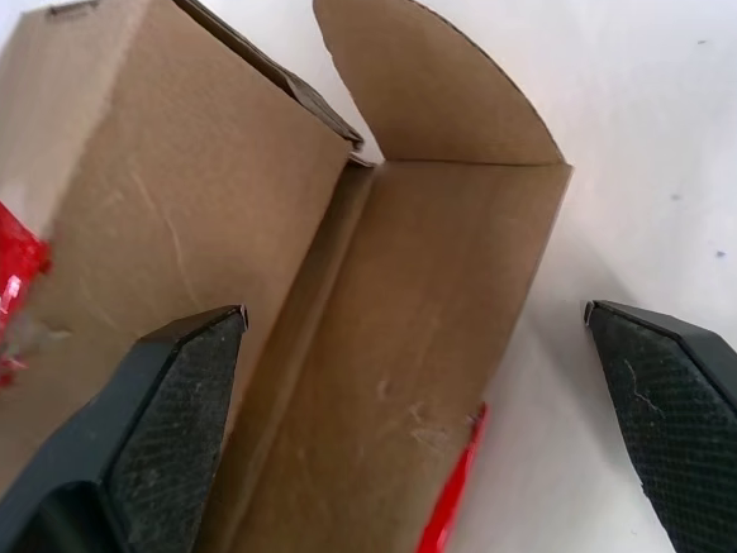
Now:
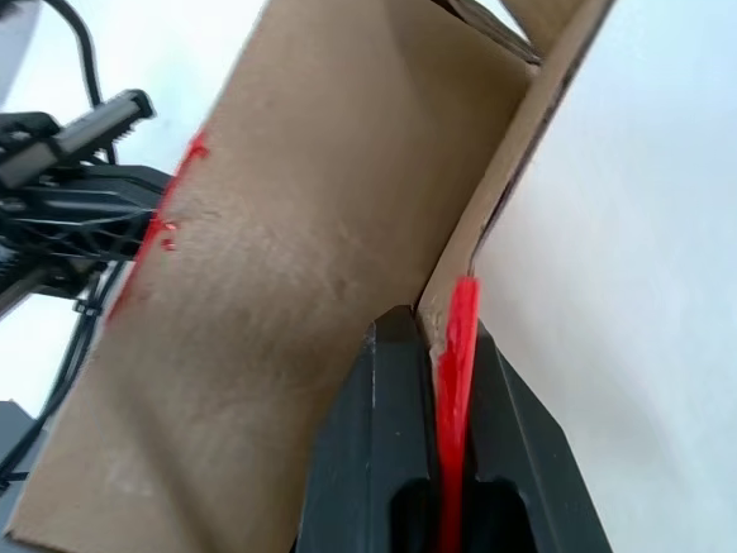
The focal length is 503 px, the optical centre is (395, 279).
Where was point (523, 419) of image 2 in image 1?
on the gripper
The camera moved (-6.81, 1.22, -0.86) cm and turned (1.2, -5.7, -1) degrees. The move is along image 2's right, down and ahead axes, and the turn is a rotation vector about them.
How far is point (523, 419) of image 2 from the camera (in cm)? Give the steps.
Same point in image 1: it moves with the camera, so can't triangulate
Depth by eye ~ 6.4 cm
